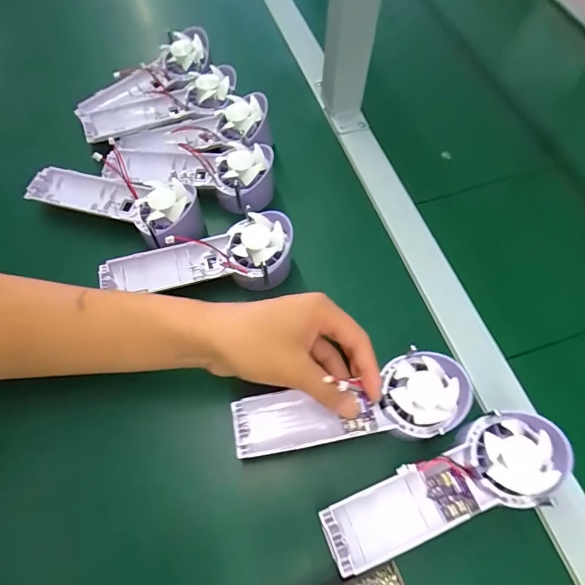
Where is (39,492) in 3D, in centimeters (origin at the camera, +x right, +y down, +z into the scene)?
(-25.0, 19.7, 40.0)

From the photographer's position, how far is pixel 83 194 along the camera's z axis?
40.5 cm

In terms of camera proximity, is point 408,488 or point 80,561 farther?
point 80,561

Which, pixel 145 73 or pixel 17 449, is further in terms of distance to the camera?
pixel 145 73

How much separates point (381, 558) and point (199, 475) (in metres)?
0.235

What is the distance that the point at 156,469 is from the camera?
431mm

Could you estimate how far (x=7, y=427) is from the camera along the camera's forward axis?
37.8 centimetres

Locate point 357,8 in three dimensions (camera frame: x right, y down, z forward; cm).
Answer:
(6.7, -29.2, 41.7)

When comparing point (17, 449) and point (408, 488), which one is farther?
point (17, 449)

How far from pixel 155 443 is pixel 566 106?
0.787 m

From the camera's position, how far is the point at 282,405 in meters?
0.315

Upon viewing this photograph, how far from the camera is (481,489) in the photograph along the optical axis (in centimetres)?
29.2

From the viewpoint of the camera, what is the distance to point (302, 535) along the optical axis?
440 mm

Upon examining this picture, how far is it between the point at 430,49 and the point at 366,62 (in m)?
0.126

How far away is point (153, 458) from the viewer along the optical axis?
428 mm

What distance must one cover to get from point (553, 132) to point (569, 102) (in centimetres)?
4.7

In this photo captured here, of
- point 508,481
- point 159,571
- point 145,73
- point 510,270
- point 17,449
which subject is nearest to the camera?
point 508,481

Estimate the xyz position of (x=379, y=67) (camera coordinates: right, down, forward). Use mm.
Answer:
(106, -274, 494)

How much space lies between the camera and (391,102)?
0.565 m

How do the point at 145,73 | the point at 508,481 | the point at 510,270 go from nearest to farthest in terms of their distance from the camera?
the point at 508,481, the point at 145,73, the point at 510,270

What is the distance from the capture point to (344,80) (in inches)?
19.55

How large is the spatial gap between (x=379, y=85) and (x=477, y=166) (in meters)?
0.302

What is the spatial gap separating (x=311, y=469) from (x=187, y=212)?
0.983 ft
